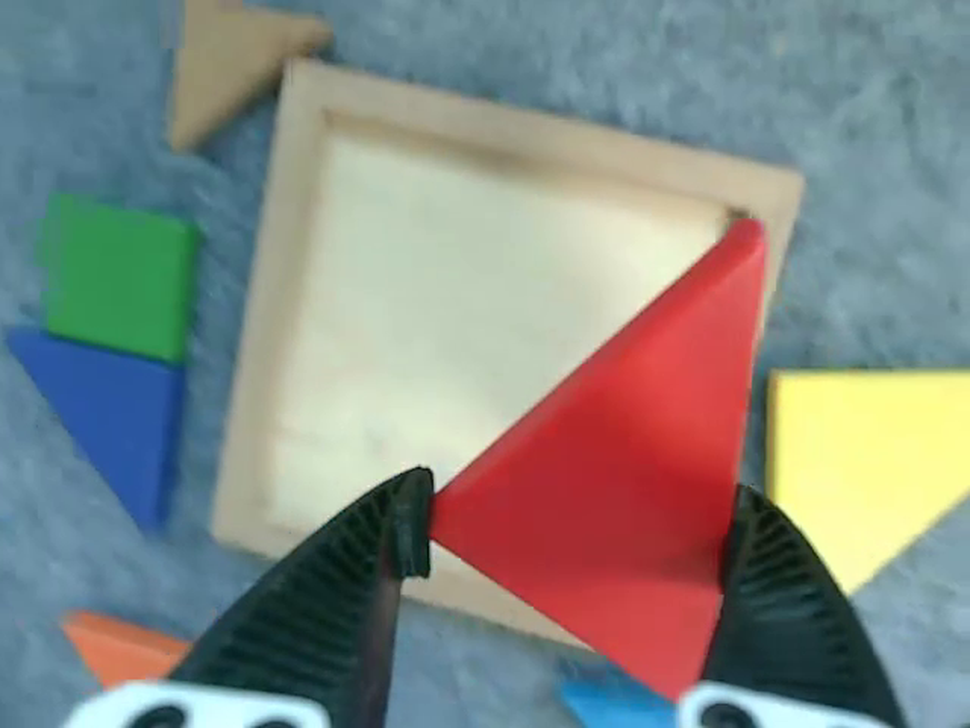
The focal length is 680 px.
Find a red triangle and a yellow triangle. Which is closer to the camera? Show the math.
Red triangle: pixel (637, 470), depth ≈ 10.6 cm
Yellow triangle: pixel (849, 455), depth ≈ 15.8 cm
Compare the depths: 10.6 < 15.8
Closer to the camera: red triangle
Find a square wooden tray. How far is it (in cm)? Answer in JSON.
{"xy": [531, 129], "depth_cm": 15.9}
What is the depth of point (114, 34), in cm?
17.2
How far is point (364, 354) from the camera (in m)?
0.174
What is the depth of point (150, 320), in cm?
17.0
